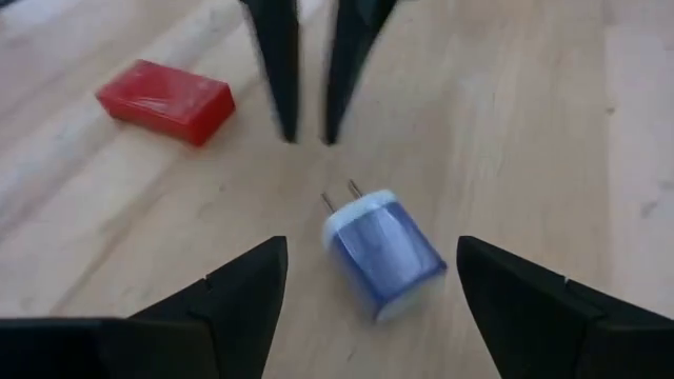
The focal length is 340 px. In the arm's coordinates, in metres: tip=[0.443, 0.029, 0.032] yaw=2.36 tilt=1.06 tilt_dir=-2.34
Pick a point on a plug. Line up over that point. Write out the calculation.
Plug: at (384, 253)
Going straight down, the gripper lands at: (373, 249)
Gap right in the image ≈ 0.004 m
Gap up in the image ≈ -0.001 m
Image right, in the arm's axes = (cos(yaw), sin(yaw)) = (cos(2.36), sin(2.36)) = (-0.710, 0.704)
Image up, in the arm's axes = (-sin(yaw), cos(yaw)) = (-0.704, -0.710)
Move = gap right × image right + gap up × image up = 0.004 × (-0.710, 0.704) + (-0.001) × (-0.704, -0.710) = (-0.002, 0.004) m
Target = tip + move = (0.443, 0.029) + (-0.002, 0.004) = (0.441, 0.033) m
Distance to move = √((-0.002)² + 0.004²) = 0.004 m
Lined up before moving (within 0.02 m)? 0.004 < 0.02, so yes
